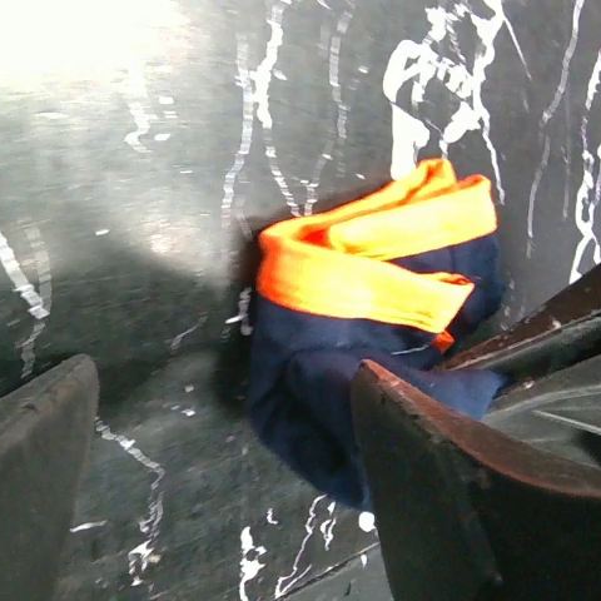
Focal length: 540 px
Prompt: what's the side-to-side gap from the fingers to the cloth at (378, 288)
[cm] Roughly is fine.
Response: 5 centimetres to the right

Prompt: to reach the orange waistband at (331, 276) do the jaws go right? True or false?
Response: true

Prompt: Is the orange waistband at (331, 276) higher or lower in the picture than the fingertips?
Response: higher

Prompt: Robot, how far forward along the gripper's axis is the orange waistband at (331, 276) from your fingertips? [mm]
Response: around 25 millimetres

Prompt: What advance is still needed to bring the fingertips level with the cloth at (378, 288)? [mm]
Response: around 28 millimetres

